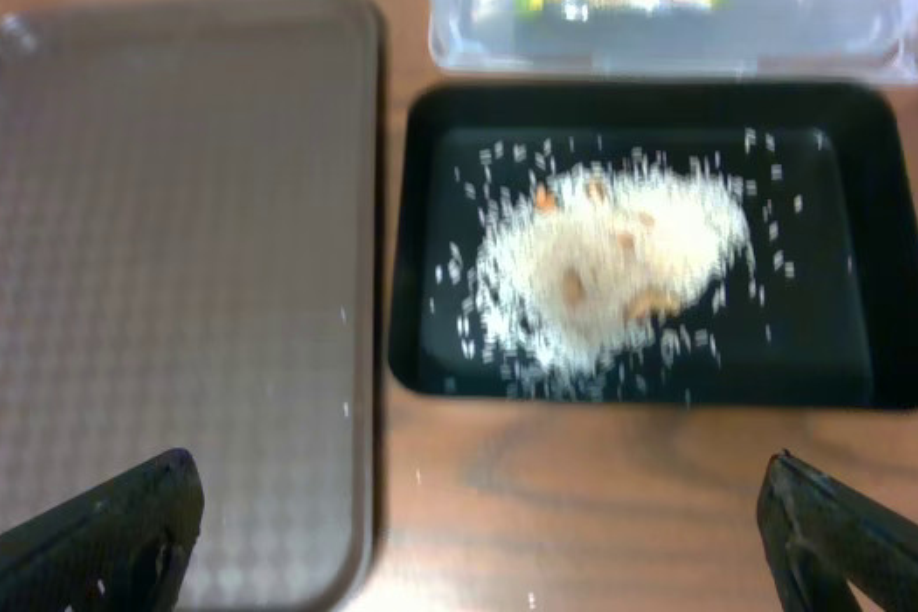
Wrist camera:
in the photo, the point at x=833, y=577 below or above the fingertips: below
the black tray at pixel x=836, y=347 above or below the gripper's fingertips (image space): above
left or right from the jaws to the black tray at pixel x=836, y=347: right
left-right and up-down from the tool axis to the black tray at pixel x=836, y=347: right: 20.1 centimeters, then down: 8.5 centimeters
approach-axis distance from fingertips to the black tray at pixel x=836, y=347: 20.3 centimeters
